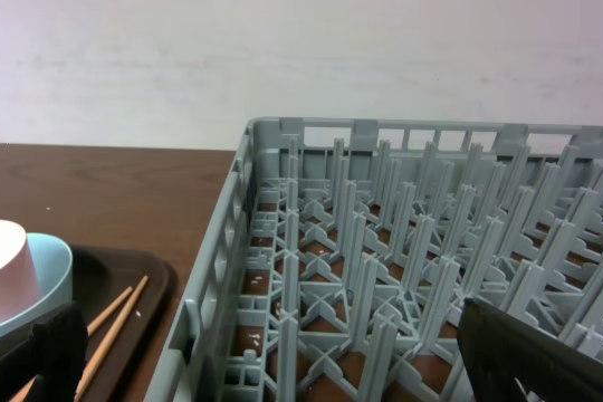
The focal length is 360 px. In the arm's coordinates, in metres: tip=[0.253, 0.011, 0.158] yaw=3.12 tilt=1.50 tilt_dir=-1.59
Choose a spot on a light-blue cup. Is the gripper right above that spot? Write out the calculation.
Light-blue cup: pixel (50, 251)
Spot straight below the gripper: below the picture
Offset right in the picture: about -0.201 m
Offset up in the picture: about 0.189 m
Picture right, in the arm's axes = (cos(yaw), sin(yaw)) = (cos(3.12), sin(3.12)) = (-1.000, 0.022)
Picture up, in the arm's axes = (-sin(yaw), cos(yaw)) = (-0.022, -1.000)
Move = offset right * picture right + offset up * picture up = -0.201 * (-1.000, 0.022) + 0.189 * (-0.022, -1.000) = (0.197, -0.193) m
Goal = tip + move = (0.253, 0.011) + (0.197, -0.193) = (0.450, -0.182) m
Distance to move = sqrt(0.197^2 + (-0.193)^2) = 0.276 m
Lined up (within 0.02 m)? 0.276 >= 0.02, so no
